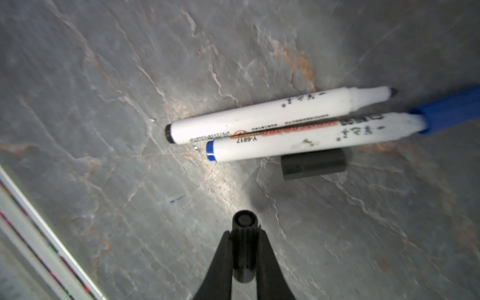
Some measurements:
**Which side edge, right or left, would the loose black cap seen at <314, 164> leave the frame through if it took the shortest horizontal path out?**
Right.

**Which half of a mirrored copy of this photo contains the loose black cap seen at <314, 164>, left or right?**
Left.

